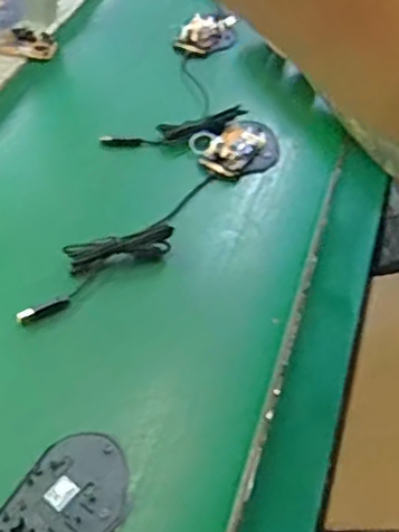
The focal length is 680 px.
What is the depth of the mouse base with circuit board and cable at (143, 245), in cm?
66.9
